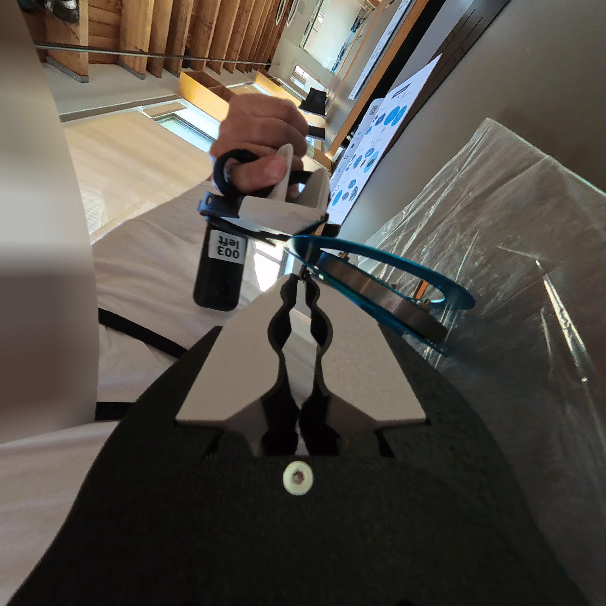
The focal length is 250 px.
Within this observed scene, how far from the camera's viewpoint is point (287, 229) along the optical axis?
0.511ft

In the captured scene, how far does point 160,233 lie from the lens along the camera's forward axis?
0.304 metres

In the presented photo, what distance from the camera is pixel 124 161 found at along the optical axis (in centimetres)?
253.6

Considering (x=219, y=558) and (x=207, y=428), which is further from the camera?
(x=207, y=428)

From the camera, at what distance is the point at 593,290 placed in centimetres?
11.3

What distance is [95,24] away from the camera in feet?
8.936

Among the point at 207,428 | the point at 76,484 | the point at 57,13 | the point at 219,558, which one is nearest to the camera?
the point at 219,558

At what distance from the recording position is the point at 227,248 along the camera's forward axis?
268 mm

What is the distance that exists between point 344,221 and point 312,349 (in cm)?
25.8

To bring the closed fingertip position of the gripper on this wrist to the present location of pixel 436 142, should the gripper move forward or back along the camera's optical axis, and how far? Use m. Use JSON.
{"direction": "forward", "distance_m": 0.142}

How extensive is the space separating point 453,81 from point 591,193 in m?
0.299

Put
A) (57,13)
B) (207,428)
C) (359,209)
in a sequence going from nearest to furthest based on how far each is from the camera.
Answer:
(207,428) < (359,209) < (57,13)

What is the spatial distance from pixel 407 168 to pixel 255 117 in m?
0.226

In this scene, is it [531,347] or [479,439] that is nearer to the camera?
[479,439]

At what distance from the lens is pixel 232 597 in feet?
0.121

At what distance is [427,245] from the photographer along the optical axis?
0.228 meters

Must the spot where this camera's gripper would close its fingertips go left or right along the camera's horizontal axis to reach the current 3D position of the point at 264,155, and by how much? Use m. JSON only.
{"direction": "left", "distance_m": 0.028}

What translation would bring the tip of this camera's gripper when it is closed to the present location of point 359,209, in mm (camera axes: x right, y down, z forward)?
(95, -141, 273)

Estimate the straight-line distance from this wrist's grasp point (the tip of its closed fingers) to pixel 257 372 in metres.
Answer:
0.085

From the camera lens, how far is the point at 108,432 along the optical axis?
0.616 feet

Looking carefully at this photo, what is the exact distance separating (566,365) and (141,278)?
33.0 centimetres

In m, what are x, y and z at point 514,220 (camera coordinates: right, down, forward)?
(0.136, -0.053, 0.163)

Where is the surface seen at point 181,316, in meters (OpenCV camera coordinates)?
(-0.128, 0.014, 0.270)

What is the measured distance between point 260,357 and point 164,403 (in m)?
0.029

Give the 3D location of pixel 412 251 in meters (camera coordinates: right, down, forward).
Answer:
(0.106, -0.050, 0.244)

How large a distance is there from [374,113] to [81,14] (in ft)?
11.529

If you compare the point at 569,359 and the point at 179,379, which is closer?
the point at 179,379
